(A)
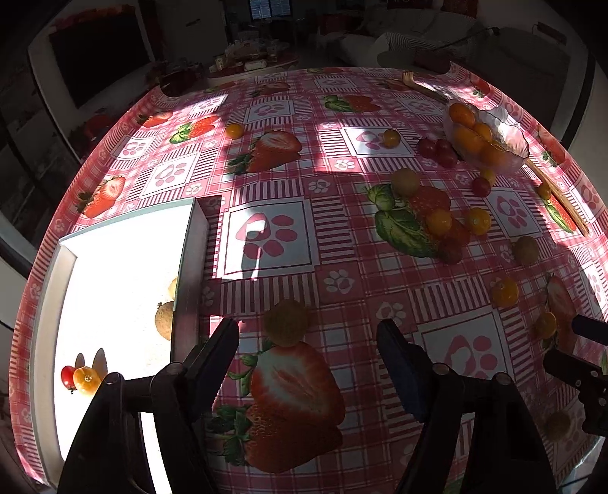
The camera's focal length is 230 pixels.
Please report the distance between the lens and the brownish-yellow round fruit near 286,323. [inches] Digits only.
4.9
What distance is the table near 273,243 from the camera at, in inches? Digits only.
6.8
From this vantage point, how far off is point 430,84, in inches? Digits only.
14.7
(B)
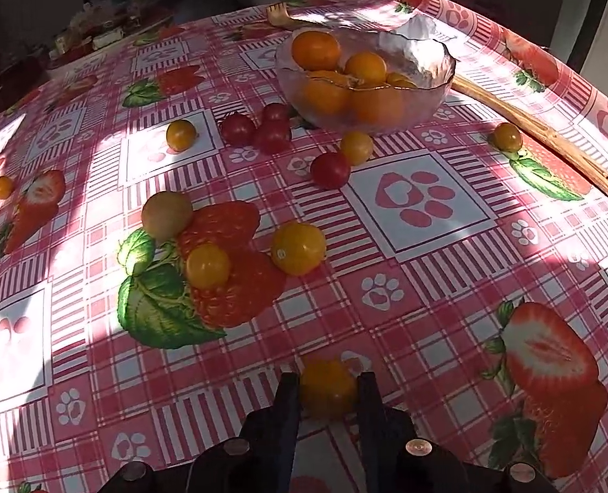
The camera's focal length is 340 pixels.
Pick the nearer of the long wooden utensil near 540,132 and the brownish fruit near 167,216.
brownish fruit
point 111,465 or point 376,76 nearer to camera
point 111,465
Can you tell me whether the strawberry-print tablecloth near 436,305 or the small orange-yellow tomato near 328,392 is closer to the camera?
small orange-yellow tomato
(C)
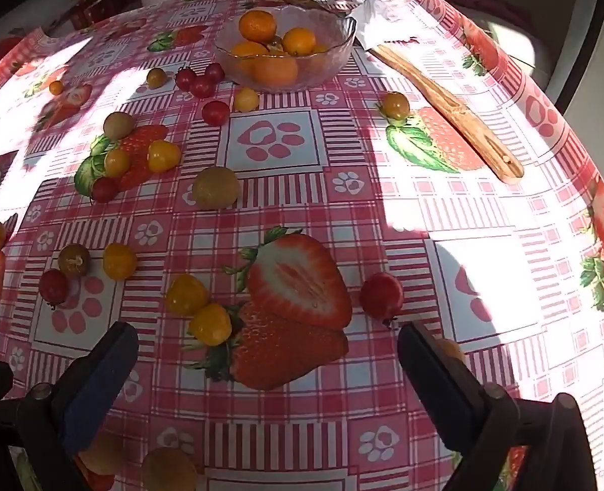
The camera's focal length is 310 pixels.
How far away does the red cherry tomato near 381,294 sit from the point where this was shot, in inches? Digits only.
5.7
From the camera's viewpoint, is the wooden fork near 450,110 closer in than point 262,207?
No.
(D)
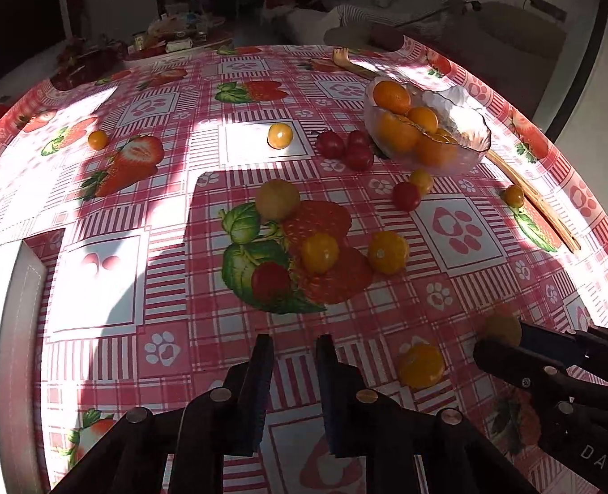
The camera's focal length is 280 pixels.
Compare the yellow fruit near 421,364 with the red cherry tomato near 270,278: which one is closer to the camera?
yellow fruit
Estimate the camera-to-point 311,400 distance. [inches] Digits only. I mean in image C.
5.2
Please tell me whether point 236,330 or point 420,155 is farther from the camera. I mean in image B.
point 420,155
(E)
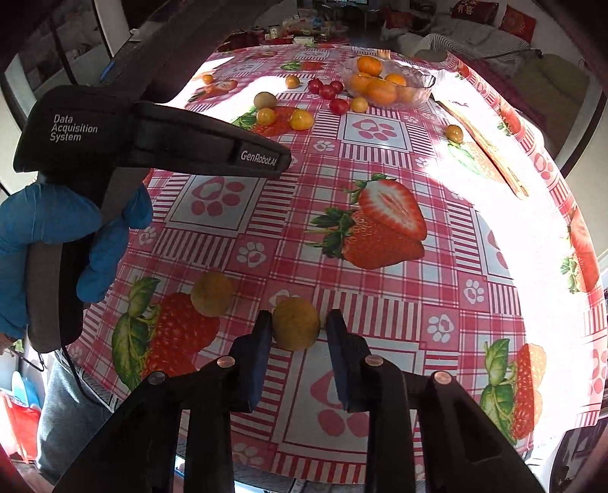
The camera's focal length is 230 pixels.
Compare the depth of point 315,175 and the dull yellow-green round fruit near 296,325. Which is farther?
point 315,175
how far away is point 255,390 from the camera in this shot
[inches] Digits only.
2.7
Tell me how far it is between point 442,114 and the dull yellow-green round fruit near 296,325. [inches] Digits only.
13.4
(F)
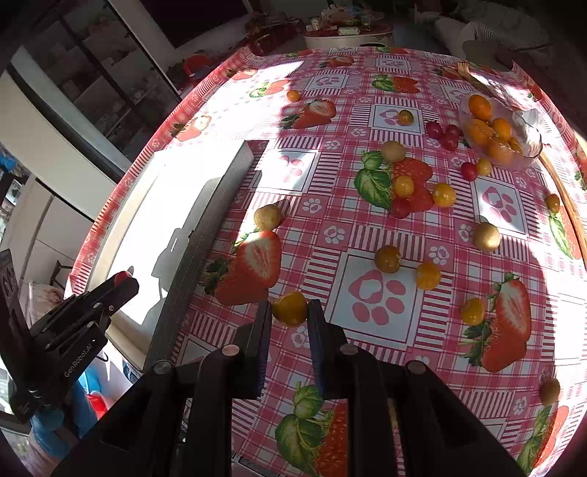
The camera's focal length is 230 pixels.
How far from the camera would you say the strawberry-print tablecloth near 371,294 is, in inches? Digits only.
6.7
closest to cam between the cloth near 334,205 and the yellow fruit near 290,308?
yellow fruit
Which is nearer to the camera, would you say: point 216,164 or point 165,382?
point 165,382
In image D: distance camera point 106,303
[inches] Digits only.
5.0
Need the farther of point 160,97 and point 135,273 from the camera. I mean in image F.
point 160,97
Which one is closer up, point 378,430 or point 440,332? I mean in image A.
point 378,430
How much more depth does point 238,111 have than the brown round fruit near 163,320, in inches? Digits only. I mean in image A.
7.9
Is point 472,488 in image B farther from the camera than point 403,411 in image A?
No.
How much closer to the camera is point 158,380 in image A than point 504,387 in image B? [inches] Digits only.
2.2
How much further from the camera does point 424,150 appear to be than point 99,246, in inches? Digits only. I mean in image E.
4.5
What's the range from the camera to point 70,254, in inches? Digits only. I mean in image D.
5.6
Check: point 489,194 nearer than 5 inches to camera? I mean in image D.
No.
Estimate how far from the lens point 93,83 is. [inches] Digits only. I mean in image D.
14.3
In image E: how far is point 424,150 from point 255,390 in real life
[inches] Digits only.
9.7
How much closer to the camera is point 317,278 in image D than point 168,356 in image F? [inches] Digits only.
1.8
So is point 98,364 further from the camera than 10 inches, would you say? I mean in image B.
No.
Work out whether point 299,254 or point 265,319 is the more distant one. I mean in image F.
point 299,254
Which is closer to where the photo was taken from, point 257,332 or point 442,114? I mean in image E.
point 257,332
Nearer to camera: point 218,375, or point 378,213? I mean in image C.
point 218,375
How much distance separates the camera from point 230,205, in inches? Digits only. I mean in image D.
7.0
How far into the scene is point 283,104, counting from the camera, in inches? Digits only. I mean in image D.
10.8
